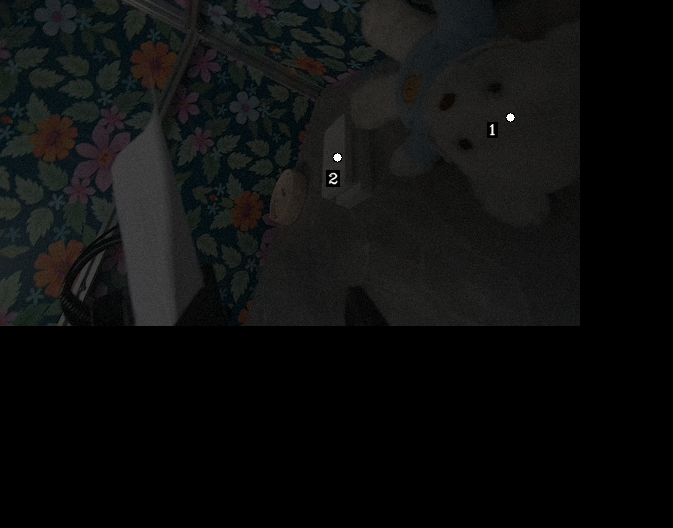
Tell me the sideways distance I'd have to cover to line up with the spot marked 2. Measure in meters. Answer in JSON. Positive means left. {"left_m": -0.111}
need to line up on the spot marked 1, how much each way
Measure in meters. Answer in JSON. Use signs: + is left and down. {"left_m": -0.172, "down_m": -0.004}
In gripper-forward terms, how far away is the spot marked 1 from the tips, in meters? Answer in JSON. {"estimate_m": 0.135}
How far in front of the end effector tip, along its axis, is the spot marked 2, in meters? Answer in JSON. {"estimate_m": 0.370}
